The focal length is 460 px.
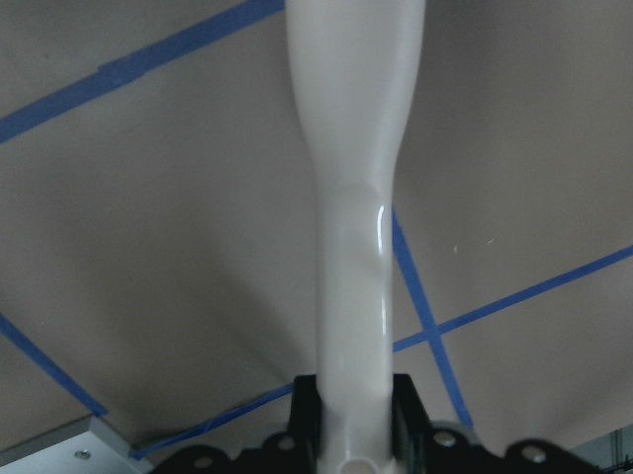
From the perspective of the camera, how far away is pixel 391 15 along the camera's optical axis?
121 millimetres

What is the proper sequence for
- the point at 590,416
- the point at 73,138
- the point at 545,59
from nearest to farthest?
the point at 73,138, the point at 545,59, the point at 590,416

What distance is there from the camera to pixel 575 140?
10.89 inches

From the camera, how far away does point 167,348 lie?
302 millimetres

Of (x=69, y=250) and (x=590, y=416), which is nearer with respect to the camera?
(x=69, y=250)

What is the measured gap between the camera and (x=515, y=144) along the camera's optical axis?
27.1 cm

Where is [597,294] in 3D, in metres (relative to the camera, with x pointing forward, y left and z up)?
(0.352, -0.213, -0.047)

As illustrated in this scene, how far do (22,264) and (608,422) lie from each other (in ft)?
1.71

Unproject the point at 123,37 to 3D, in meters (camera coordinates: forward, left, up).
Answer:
(0.207, 0.091, 0.090)

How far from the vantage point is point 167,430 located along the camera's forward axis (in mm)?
341

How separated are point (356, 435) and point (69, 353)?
0.766 feet

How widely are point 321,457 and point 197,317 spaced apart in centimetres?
17.9

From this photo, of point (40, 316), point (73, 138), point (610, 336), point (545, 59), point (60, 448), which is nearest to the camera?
point (73, 138)

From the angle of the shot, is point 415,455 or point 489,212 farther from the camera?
point 489,212

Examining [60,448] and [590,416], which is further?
[590,416]

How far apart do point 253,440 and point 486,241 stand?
236mm

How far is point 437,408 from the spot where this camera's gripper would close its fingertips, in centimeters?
25.7

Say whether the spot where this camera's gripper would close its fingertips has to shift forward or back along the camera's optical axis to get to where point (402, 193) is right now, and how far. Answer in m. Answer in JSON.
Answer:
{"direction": "forward", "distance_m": 0.114}

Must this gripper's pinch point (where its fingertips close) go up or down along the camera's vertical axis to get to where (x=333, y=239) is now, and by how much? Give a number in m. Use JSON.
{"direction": "up", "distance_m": 0.058}

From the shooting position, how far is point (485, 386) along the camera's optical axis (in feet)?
1.26

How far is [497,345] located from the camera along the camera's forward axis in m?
0.36

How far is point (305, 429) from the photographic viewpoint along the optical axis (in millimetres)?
121

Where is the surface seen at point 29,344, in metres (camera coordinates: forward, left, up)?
(0.281, 0.181, -0.068)

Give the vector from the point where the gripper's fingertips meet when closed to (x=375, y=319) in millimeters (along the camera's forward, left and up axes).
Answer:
(-25, -5, 35)

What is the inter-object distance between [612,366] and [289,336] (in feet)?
0.98

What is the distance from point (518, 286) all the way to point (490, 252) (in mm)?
44

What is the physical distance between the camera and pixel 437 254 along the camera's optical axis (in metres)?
0.30
